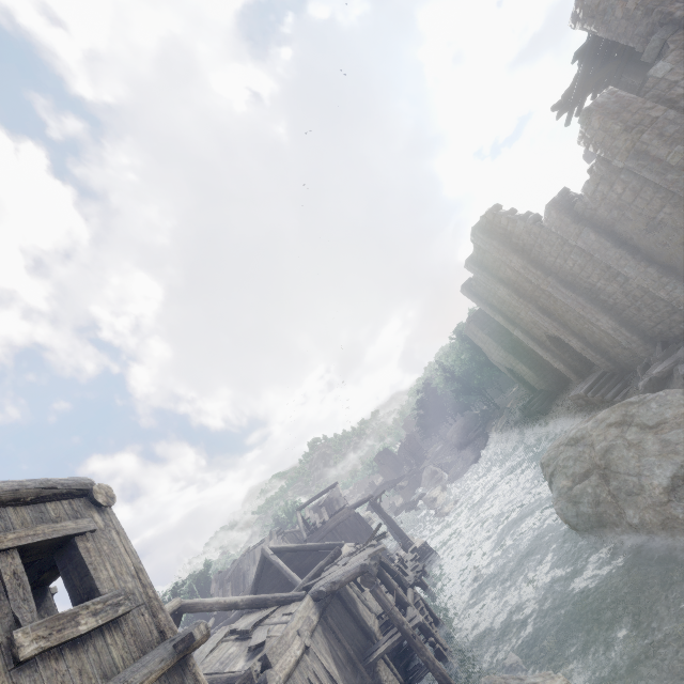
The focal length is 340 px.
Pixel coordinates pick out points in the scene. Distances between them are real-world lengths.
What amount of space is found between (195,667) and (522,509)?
2254 centimetres

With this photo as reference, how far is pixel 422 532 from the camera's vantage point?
123ft

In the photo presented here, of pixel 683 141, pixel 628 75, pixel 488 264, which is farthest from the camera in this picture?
pixel 488 264

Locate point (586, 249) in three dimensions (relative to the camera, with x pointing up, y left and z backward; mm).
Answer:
(4452, -11760, -16469)

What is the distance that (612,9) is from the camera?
13.1m

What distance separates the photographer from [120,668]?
405 centimetres

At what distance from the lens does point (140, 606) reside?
187 inches

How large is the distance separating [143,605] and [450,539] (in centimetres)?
2889

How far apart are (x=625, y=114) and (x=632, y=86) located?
11.9 m

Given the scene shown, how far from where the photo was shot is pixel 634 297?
16.9m

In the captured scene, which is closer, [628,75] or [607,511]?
[607,511]

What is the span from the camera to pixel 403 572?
18.4m

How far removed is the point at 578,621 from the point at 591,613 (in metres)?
0.52

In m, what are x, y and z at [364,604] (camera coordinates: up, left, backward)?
(-12.86, -1.13, -16.77)

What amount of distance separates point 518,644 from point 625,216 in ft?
55.2

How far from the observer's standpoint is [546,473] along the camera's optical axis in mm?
15641

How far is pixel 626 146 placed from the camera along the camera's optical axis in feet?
38.1

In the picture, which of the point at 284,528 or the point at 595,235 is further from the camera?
the point at 284,528

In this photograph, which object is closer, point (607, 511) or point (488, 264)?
point (607, 511)

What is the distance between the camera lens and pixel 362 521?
30.2 m

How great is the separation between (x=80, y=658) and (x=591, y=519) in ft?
49.9

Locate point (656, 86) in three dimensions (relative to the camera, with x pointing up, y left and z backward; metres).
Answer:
(8.74, -10.75, -11.68)

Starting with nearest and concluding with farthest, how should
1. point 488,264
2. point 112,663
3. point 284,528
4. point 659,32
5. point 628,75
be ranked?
point 112,663, point 659,32, point 628,75, point 488,264, point 284,528
